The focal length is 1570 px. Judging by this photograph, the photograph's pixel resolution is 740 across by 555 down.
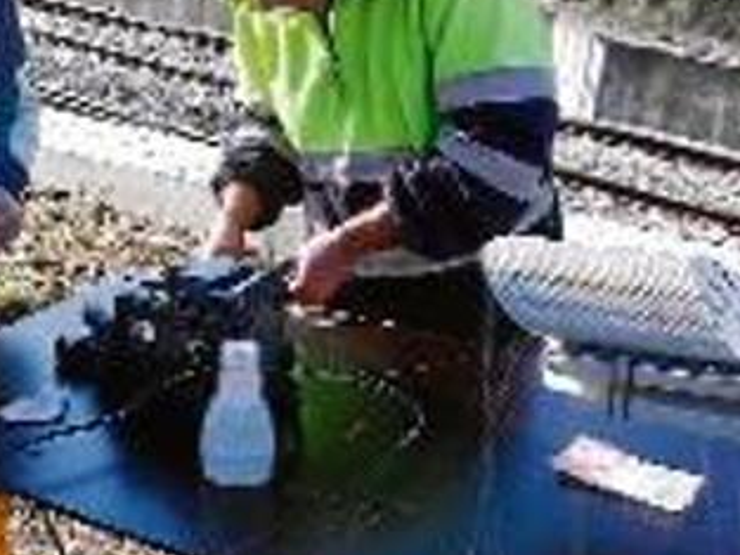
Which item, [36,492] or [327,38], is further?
[327,38]

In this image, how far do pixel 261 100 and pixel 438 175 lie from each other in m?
0.72

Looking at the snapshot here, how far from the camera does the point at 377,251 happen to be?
10.4 feet

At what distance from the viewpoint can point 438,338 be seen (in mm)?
3037

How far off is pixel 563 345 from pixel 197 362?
0.68 m

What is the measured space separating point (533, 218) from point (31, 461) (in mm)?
1308

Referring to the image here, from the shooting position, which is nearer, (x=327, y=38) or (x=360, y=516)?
(x=360, y=516)

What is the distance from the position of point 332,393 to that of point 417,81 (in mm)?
766

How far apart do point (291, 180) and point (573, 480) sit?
4.55ft

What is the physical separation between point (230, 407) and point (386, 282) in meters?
1.14

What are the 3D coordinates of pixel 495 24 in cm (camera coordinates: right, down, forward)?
(24, -49, 307)

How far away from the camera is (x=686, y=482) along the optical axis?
2415 mm

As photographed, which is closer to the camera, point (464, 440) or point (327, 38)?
point (464, 440)

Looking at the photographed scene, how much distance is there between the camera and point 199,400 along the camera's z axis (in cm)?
266

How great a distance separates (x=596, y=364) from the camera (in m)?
2.34

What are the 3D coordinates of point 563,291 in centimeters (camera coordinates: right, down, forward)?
(27, 2, 227)

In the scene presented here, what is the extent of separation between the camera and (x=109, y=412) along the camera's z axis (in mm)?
2614

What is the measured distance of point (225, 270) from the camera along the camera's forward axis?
2.83 metres

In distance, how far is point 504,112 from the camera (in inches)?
120

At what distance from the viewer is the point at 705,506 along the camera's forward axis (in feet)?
7.75

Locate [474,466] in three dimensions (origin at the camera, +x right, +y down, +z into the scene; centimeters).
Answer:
(15, 29, 248)
